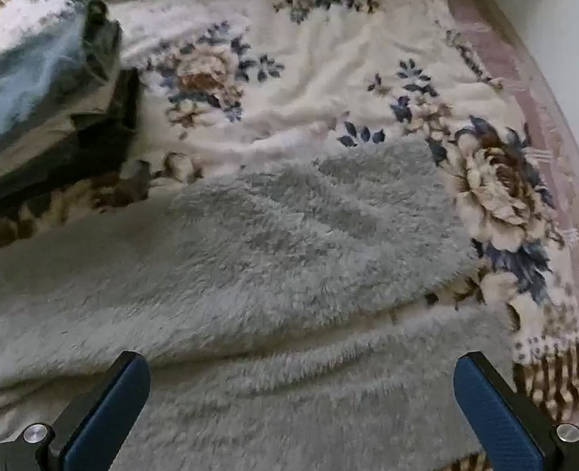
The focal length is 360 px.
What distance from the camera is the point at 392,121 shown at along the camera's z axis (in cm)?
52.8

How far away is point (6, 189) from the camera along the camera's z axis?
43.0 cm

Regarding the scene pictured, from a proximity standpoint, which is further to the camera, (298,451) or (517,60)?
(517,60)

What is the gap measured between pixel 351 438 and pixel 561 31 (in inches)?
34.28

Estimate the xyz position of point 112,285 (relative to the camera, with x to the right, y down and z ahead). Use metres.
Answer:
(-0.246, 0.066, 0.454)

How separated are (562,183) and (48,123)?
84.8 centimetres

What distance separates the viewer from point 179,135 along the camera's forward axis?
0.513m

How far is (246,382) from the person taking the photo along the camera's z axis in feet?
1.434

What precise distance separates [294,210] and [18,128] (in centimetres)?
38.7

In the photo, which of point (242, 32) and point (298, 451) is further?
point (242, 32)

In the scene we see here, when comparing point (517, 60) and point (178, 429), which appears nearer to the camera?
point (178, 429)

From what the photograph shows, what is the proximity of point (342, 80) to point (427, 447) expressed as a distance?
564 millimetres

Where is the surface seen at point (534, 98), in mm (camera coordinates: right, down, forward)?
(498, -291, 578)

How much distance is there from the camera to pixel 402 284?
1.476 feet

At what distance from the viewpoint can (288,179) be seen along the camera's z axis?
0.484 meters

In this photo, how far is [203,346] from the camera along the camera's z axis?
17.06 inches

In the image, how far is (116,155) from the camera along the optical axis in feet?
1.641

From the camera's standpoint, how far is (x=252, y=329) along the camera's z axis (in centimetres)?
43.9

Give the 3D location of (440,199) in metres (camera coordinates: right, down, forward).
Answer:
(0.215, -0.053, 0.484)

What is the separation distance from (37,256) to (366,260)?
48.8 cm

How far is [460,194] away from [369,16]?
38.0 cm
